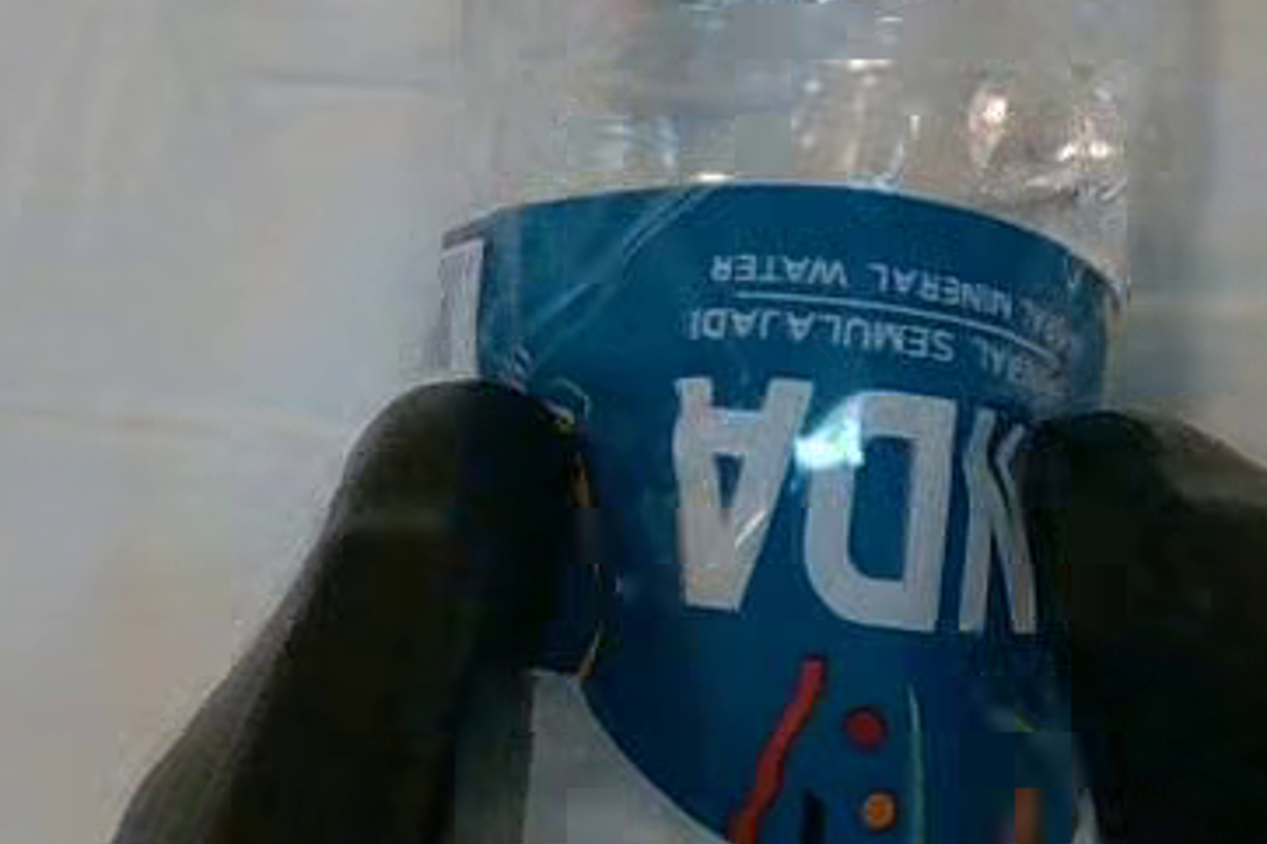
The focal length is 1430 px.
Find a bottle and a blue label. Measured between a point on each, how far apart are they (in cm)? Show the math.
Bottle: at (813, 15), depth ≈ 11.8 cm
Blue label: at (806, 376), depth ≈ 9.4 cm
Gap across the image ≈ 2.9 cm
Depth gap = 11.8 − 9.4 = 2.4 cm
Total distance = √(gap across the image² + depth gap²) = √(2.9² + 2.4²) = 3.8 cm
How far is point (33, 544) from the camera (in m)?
0.166
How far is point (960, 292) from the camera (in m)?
0.097
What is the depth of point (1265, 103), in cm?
11.9
